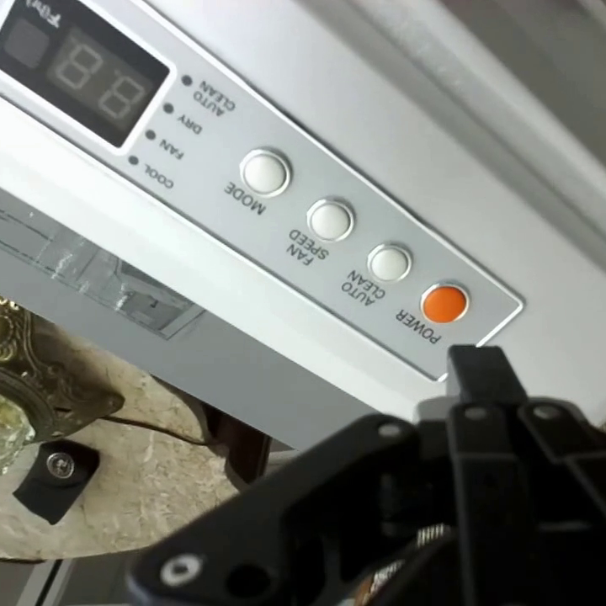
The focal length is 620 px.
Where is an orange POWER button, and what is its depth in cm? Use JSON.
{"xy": [444, 304], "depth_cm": 22.6}
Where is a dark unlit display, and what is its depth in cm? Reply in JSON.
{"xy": [80, 71], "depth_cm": 17.7}
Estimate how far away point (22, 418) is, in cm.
63.2
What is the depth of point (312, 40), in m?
0.18
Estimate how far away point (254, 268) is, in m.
0.21
